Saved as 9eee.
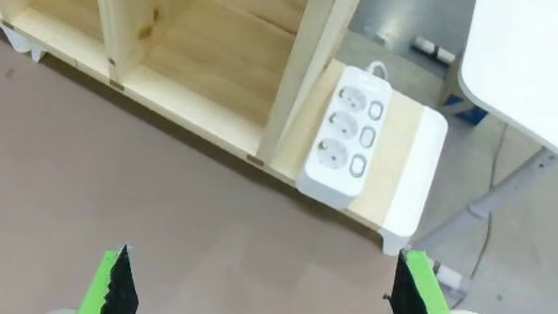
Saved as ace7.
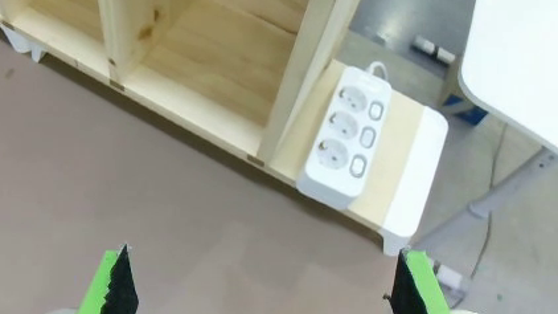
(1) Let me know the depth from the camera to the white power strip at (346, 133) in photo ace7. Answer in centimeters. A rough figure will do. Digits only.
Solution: 54
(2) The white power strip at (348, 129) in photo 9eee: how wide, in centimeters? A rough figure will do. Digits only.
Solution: 7
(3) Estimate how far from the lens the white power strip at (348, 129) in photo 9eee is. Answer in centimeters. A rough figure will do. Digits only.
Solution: 55
